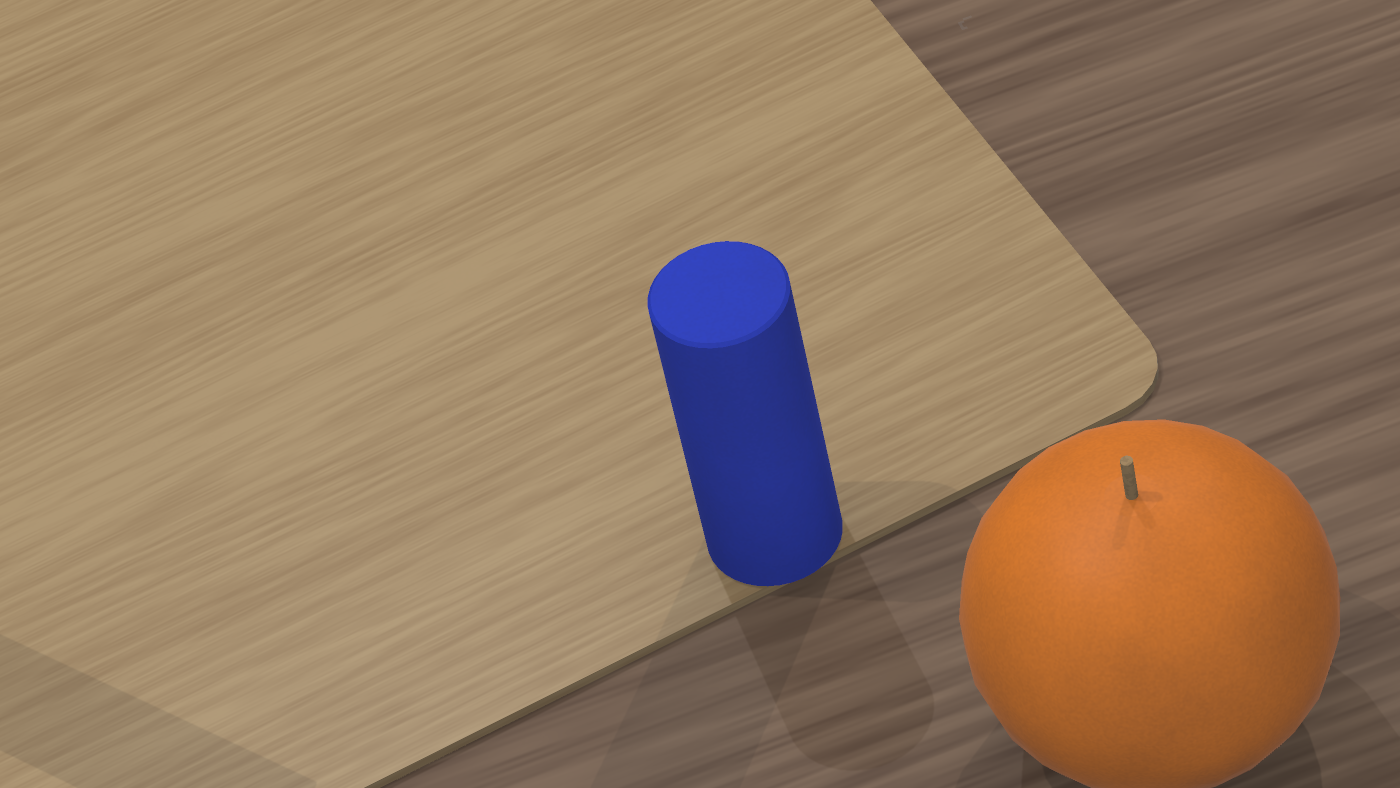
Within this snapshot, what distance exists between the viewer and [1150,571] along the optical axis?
1.04 meters

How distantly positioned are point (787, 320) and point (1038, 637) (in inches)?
3.45

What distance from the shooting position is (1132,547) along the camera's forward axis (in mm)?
1040

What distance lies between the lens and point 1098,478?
105.1cm

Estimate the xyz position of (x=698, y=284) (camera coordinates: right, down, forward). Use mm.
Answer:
(0, -22, 1089)

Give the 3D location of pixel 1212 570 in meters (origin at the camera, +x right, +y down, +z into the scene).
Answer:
(0.098, 0.034, 1.038)

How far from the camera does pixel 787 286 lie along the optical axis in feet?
3.56

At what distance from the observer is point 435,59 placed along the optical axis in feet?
4.12

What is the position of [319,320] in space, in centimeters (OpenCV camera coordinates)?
(-8.4, -1.6, 120.5)

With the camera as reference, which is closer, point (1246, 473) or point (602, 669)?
point (1246, 473)

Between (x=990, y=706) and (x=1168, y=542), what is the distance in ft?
0.18

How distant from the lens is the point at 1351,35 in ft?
3.99

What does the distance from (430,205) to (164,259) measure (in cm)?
6.1

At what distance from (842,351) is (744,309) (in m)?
0.09

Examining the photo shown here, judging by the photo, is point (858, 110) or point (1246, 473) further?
point (858, 110)

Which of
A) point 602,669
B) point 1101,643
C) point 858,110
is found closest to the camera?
point 1101,643

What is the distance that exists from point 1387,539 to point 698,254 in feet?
0.51

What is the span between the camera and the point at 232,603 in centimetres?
115.4

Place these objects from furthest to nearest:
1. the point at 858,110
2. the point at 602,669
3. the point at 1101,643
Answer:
the point at 858,110, the point at 602,669, the point at 1101,643

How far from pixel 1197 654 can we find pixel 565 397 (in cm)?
19.5

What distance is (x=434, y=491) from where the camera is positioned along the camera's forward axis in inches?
45.90

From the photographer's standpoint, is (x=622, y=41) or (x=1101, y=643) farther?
(x=622, y=41)

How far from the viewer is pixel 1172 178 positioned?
3.921 ft
